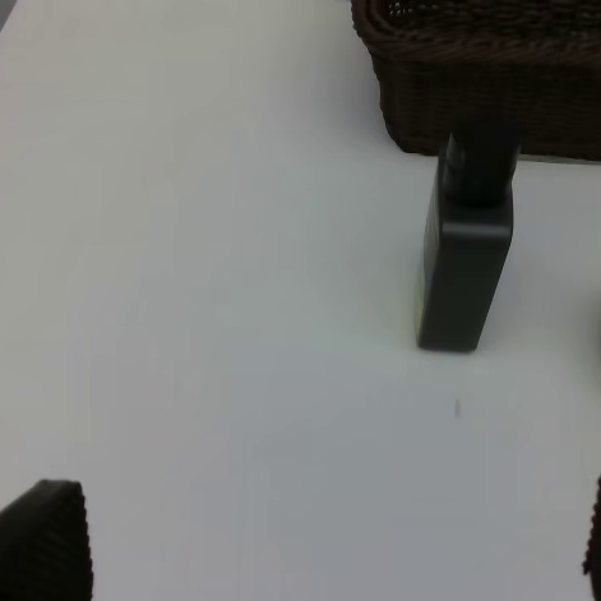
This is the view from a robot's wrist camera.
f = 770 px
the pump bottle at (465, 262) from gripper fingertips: 25 centimeters.
